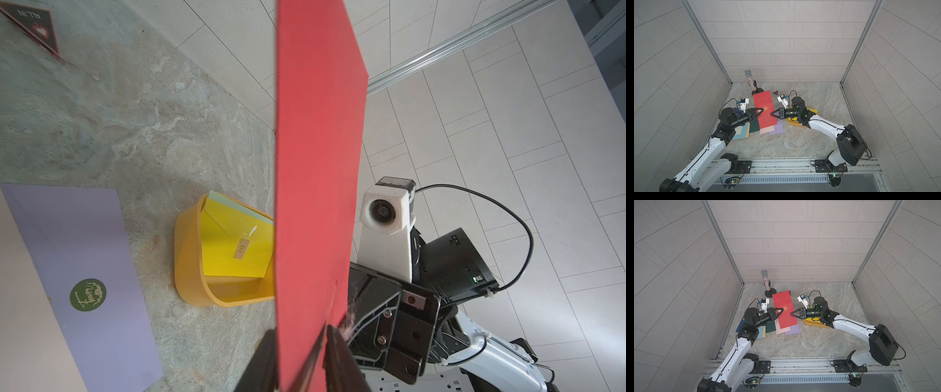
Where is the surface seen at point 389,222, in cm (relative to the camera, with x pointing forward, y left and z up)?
(18.7, -6.2, -2.0)

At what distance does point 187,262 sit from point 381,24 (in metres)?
0.672

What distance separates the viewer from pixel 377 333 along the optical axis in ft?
0.577

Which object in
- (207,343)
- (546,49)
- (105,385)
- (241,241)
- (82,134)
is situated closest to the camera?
(105,385)

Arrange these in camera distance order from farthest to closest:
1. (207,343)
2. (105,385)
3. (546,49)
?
(546,49), (207,343), (105,385)

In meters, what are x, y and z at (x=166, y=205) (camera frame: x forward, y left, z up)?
(0.332, 0.217, -0.013)

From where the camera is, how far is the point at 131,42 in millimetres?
368

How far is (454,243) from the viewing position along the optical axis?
0.246 meters

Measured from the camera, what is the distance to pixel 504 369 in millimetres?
325

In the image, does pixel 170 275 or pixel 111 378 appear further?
pixel 170 275

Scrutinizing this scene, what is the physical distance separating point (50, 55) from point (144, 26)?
199 millimetres

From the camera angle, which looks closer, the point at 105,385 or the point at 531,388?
the point at 105,385

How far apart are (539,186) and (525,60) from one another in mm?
352

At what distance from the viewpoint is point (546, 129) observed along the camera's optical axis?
682mm

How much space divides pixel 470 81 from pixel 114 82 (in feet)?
2.980

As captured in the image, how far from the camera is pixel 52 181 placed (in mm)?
221

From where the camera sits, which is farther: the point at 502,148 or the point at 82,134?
the point at 502,148

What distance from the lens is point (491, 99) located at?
73.0 centimetres

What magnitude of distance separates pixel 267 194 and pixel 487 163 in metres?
0.677

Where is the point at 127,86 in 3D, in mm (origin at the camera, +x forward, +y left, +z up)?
(336, 274, 151)

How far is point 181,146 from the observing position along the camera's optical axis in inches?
15.71

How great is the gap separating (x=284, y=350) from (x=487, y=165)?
0.868m

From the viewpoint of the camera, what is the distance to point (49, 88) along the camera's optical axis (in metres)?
0.245
